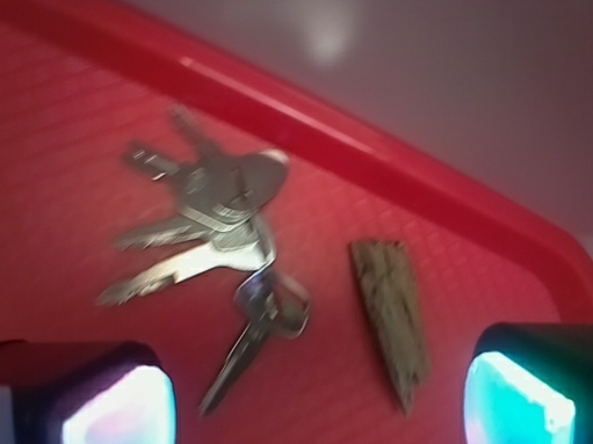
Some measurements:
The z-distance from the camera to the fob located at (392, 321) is 0.146 m.
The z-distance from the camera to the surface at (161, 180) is 0.146 m.
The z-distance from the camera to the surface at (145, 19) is 0.140 m.
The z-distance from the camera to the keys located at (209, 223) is 0.147 m.
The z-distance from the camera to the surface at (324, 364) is 0.151 m.
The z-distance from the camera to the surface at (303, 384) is 0.148 m.
